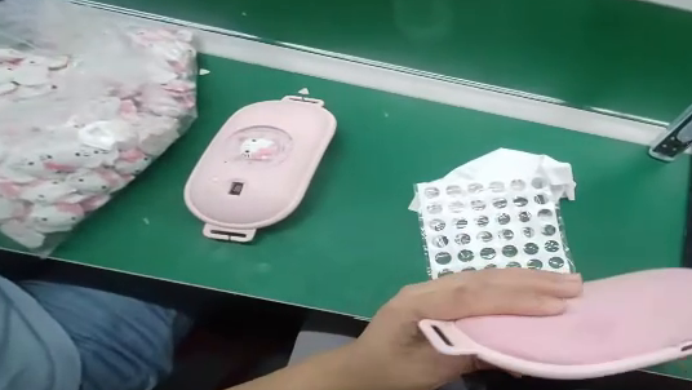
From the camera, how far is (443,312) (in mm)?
179

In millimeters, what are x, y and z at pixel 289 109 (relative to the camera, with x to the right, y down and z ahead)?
(-45, -104, 429)

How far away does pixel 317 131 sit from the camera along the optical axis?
41.0 centimetres

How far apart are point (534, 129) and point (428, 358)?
0.34 m

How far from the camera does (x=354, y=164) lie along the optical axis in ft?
1.35

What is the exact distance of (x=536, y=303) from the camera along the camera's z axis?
16.0 centimetres

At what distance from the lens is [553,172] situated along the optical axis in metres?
0.33

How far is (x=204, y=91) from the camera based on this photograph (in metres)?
0.49

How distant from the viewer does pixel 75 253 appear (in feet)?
1.37

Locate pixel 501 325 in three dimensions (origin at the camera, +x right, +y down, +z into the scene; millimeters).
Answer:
(65, 75, 160)

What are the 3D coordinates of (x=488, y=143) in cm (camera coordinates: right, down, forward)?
(14.6, -7.3, 40.3)

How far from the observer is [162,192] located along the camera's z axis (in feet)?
1.44

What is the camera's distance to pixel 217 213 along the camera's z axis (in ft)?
1.26
